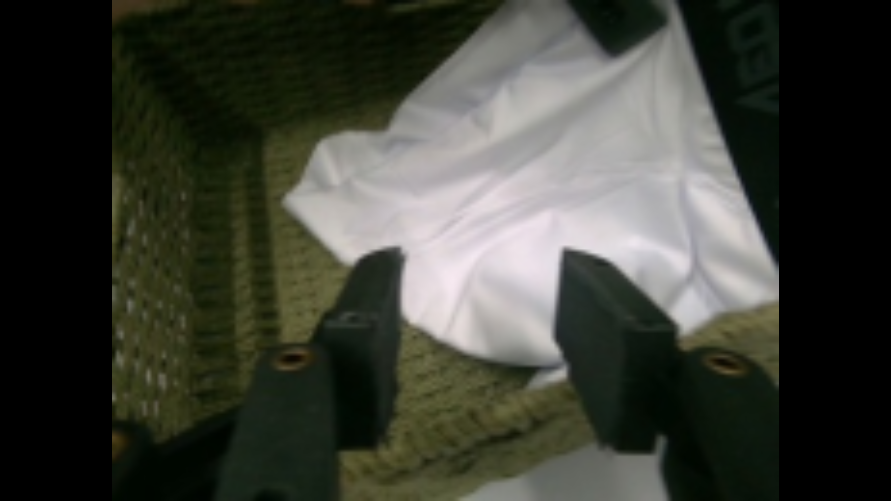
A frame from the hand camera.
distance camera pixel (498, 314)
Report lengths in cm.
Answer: 22
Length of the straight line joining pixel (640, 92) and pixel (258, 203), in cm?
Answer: 22
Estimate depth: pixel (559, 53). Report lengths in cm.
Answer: 21
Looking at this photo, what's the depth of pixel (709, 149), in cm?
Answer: 21
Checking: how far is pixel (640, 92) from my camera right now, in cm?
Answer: 21
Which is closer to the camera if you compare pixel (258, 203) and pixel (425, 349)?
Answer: pixel (425, 349)
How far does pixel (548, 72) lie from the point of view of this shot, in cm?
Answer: 22
